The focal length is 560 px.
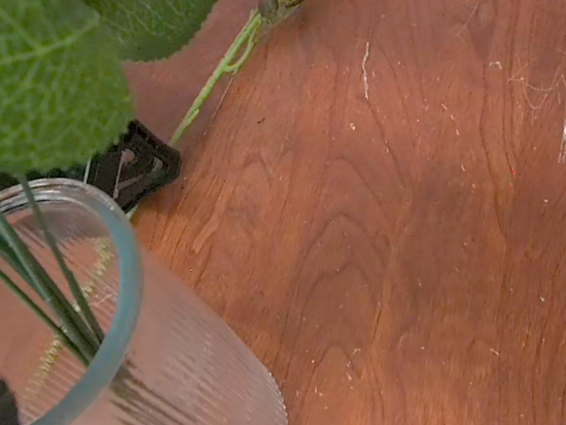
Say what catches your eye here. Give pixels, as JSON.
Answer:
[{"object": "ribbed clear glass vase", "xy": [90, 359]}]

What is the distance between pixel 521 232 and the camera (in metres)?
0.348

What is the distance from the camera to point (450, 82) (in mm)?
401

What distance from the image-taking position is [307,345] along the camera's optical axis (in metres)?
0.340

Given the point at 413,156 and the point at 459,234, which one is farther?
the point at 413,156

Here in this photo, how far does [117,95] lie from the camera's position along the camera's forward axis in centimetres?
8.5

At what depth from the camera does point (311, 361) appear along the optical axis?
336 mm

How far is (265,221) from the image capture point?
0.377m

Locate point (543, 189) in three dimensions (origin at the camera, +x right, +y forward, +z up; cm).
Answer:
(16.4, 35.6, 1.6)

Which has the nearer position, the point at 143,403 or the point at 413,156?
the point at 143,403

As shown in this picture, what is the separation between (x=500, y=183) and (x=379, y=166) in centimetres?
7.8

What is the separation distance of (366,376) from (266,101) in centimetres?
19.2

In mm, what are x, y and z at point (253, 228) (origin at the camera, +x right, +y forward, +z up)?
(-19, 376, -6)

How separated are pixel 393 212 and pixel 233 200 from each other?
0.106 metres

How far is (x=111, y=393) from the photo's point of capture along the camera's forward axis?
14.7cm

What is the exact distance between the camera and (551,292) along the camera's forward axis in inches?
13.02
